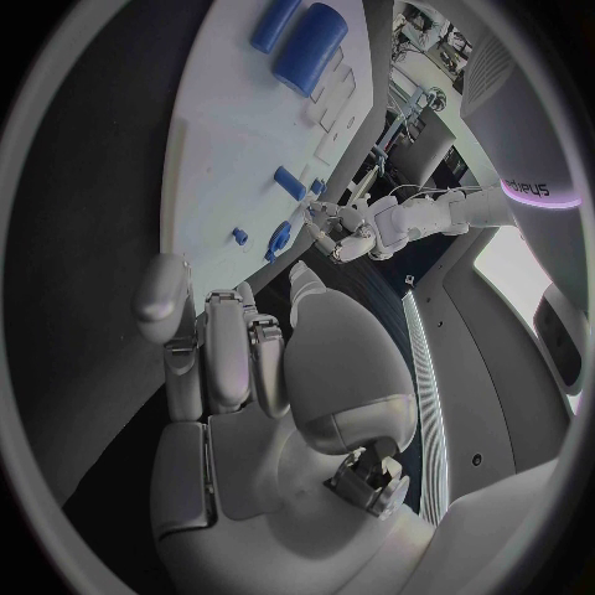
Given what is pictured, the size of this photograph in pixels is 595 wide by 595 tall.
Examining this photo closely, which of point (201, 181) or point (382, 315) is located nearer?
point (201, 181)

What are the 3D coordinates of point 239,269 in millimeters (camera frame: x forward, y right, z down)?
(267, -89, -36)

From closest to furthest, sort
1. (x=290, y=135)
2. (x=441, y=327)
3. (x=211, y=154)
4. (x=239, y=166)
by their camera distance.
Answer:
(x=211, y=154)
(x=239, y=166)
(x=290, y=135)
(x=441, y=327)

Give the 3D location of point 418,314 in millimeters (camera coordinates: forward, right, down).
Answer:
(2200, 1972, 219)

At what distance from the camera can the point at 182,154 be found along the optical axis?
0.071 m

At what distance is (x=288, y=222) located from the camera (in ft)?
1.076

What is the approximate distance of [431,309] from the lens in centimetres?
193.2

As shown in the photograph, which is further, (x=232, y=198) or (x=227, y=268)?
(x=227, y=268)

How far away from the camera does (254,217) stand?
195mm

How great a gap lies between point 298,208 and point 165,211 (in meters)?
0.279

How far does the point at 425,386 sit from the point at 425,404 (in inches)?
7.79

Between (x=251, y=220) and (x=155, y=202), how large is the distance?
0.116 meters

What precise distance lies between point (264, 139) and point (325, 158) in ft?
0.594

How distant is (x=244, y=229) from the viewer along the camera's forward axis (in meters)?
0.194

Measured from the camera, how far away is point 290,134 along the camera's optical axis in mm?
155

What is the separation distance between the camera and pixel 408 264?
260.9cm

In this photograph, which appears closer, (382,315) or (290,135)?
(290,135)

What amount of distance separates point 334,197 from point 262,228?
435 millimetres

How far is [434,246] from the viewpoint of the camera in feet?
7.331

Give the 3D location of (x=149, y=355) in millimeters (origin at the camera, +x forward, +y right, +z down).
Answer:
(177, -203, 66)

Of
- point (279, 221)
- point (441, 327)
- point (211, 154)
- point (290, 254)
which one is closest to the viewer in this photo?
point (211, 154)

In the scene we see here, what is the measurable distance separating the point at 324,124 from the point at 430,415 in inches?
77.77

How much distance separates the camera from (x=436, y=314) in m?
1.785
